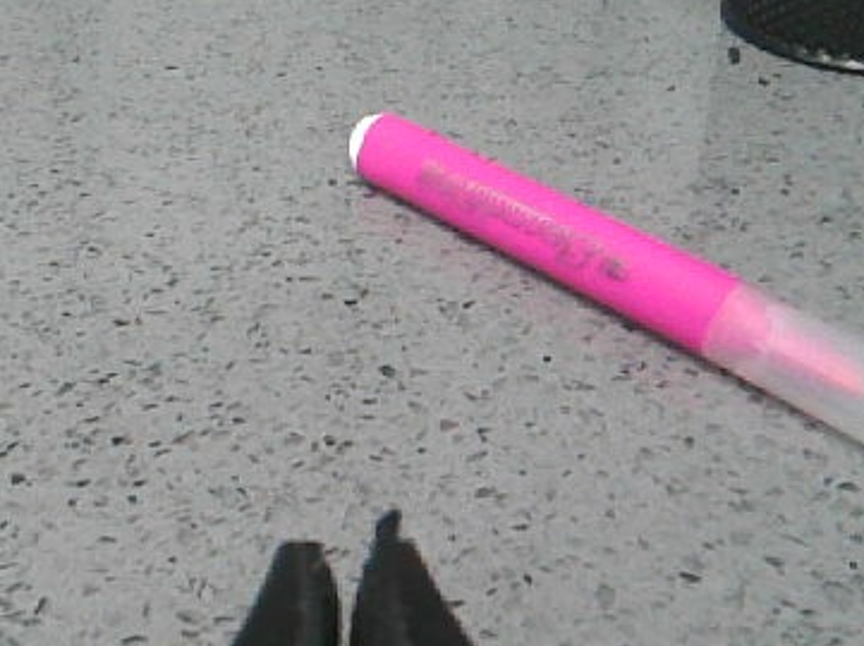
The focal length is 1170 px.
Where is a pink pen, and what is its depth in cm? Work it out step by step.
Position in the image: (630, 273)
Edge pixels: (619, 315), (658, 238)
Apparent span = √((658 - 619)² + (315 - 238)²) = 86 px
True span ≈ 1.6 cm
Distance from the camera = focal length · true span / apparent span = 1170 · 1.6 / 86 = 21.8 cm
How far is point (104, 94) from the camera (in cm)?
30.4
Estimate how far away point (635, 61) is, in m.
0.30
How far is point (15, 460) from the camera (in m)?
0.19
